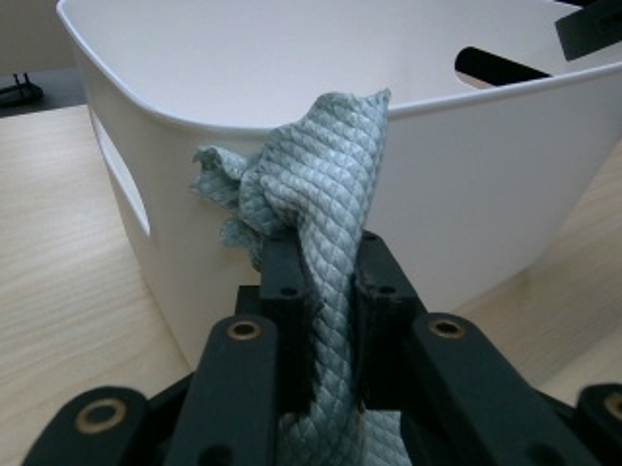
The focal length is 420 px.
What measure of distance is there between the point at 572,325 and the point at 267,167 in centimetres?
24.6

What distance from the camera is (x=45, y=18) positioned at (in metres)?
1.37

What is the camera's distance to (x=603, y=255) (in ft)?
1.04

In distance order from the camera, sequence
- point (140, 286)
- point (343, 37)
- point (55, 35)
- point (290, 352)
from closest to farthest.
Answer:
point (290, 352) → point (140, 286) → point (343, 37) → point (55, 35)

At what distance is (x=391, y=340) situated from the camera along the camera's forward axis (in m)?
0.08

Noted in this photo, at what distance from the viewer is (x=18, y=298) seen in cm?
23.7

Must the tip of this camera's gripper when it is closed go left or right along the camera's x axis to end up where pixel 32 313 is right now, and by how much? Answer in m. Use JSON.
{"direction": "left", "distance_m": 0.162}

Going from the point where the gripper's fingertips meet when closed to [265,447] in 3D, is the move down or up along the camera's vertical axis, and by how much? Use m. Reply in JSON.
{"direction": "down", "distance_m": 0.017}

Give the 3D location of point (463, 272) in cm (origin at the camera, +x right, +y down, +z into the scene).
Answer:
(8.2, 2.2, 23.4)

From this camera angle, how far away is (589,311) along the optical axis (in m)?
0.27

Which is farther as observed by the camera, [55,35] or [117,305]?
[55,35]

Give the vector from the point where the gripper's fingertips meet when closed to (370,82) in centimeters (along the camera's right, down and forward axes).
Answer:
(4.5, -13.0, 23.3)

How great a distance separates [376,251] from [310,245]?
0.01m

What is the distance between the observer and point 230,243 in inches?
4.22

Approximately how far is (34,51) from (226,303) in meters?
1.70

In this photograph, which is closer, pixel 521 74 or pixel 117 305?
pixel 117 305

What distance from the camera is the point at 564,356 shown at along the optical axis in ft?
0.80

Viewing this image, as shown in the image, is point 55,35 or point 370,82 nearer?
point 370,82

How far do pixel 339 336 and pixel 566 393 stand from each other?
19.8 centimetres

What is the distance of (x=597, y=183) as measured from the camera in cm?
39.6

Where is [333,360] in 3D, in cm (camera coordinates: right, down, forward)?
(0.4, 2.5, 8.4)

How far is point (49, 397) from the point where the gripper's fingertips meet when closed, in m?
0.17

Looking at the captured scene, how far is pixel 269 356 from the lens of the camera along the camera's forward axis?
63mm

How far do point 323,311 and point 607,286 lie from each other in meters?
0.28

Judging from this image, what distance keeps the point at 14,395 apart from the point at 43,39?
162.1 centimetres

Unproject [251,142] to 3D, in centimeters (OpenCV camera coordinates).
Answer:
(-1.3, -2.0, 9.5)

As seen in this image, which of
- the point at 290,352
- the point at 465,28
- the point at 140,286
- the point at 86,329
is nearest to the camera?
the point at 290,352
